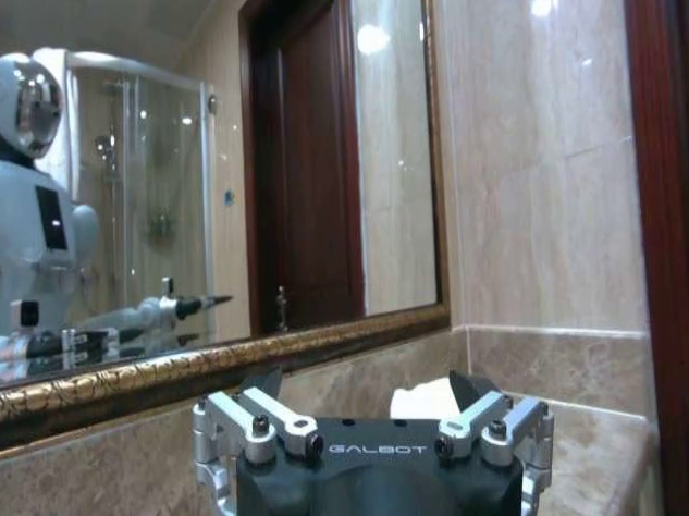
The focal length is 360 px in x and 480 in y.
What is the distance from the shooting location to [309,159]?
1559mm

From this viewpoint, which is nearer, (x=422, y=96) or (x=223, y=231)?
(x=422, y=96)

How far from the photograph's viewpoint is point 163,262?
7.842 feet

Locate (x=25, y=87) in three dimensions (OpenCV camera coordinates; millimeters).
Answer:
(-820, -328, 927)

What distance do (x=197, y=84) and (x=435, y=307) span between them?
1867mm

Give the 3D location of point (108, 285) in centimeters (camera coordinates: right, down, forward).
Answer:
(-144.8, 12.8, 218.2)

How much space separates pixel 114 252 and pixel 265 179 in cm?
117.3

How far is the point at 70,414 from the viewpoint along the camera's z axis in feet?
1.219

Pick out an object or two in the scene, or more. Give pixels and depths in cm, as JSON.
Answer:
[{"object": "towel", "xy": [422, 398], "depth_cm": 54.2}]

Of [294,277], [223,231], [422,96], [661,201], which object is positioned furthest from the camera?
[223,231]

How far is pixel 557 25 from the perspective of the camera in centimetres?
79.2

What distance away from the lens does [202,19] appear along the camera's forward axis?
6.986ft

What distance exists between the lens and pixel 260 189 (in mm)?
1737

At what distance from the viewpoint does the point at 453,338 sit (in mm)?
873

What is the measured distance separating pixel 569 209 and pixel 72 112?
7.515 feet

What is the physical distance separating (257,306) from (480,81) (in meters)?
1.188

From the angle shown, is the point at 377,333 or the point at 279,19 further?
the point at 279,19

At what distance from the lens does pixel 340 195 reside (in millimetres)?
1391
